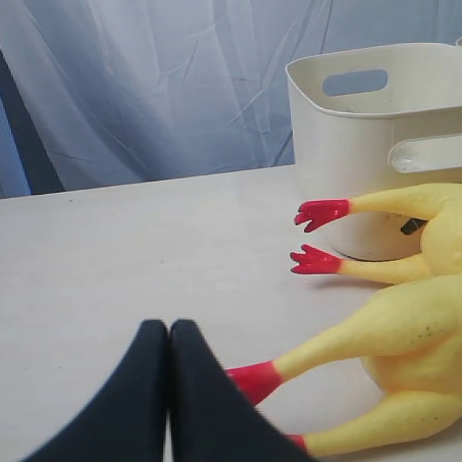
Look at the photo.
how much further forward from the jaw tips to the rubber chicken near (421, 335)
Round it. Don't use digits. -> Fourteen centimetres.
Gripper needs to go left or right to reach the rubber chicken near (421, 335)? -> Right.
